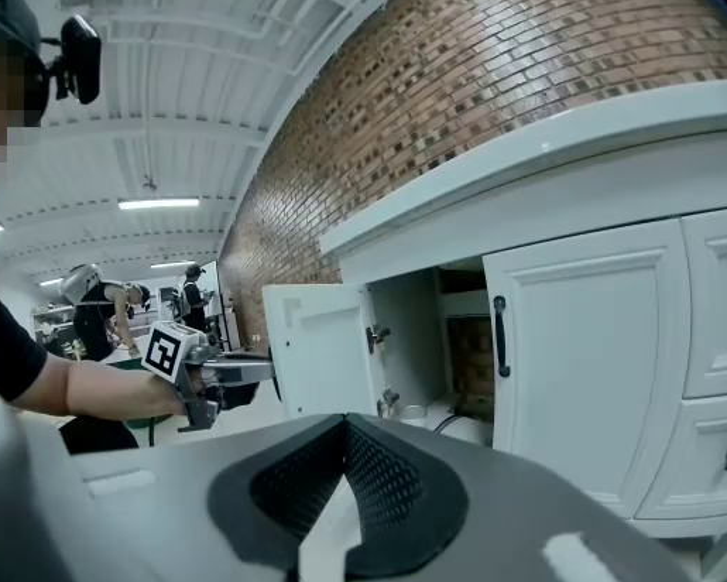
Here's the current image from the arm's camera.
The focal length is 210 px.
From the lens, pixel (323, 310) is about fifteen inches away.
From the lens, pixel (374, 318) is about twenty inches away.
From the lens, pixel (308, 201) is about sixty-one inches away.
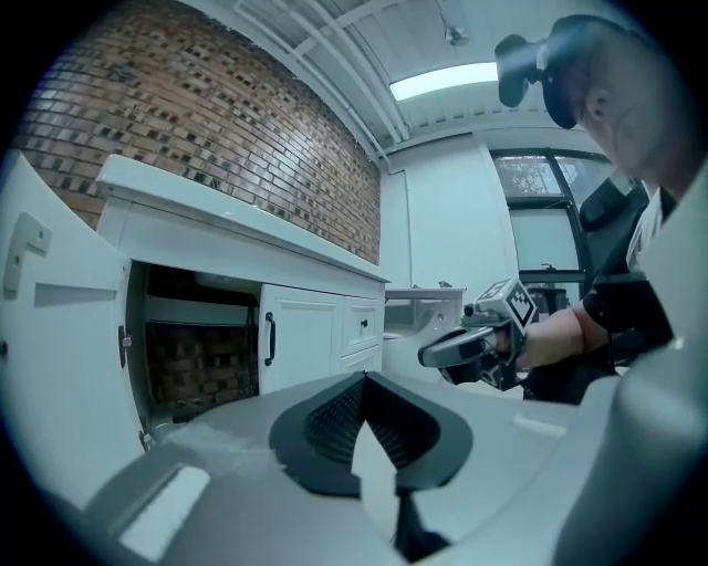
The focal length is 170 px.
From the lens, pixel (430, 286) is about sixty-one inches away.
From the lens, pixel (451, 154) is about sixty-one inches away.
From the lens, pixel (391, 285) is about seventy inches away.
